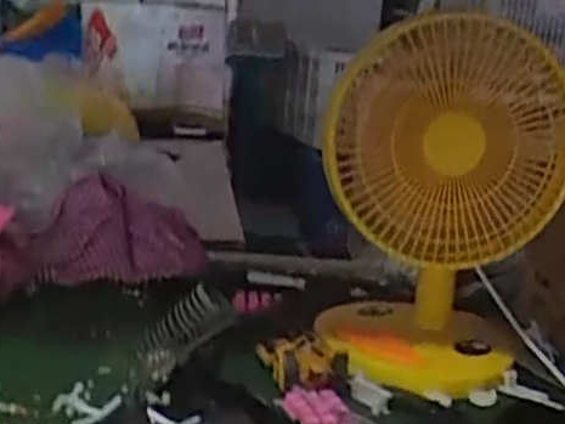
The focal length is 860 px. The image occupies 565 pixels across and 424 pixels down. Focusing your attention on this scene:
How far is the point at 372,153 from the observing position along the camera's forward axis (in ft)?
2.350

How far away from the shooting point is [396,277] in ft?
3.392

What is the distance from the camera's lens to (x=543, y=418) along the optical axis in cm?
72.1

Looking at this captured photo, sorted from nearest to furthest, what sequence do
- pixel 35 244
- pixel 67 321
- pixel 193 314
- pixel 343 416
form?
pixel 193 314 < pixel 343 416 < pixel 67 321 < pixel 35 244

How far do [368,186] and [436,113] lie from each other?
0.299 ft

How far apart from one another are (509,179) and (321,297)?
35.7 cm

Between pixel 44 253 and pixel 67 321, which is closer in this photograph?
pixel 67 321

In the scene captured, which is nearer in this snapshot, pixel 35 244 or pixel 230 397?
pixel 230 397

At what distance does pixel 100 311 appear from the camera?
93.3 cm

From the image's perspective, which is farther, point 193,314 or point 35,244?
point 35,244

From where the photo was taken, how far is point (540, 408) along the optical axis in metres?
0.740

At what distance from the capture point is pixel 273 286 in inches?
39.61

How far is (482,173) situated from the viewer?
73.0 cm

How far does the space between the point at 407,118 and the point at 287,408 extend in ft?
0.853

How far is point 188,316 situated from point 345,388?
0.610ft

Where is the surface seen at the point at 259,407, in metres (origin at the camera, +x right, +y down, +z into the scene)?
(-0.019, 0.161, 0.712)

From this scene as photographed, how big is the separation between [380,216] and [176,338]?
0.716 feet

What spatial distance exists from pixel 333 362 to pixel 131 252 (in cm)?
33.6

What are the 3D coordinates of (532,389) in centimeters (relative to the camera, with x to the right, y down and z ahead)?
(22.6, 16.0, 77.1)

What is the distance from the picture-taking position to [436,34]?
70.5 centimetres

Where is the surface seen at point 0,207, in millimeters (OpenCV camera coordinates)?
(-325, -6, 1011)

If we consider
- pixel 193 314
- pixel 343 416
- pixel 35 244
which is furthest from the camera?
pixel 35 244

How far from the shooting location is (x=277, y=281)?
40.06 inches
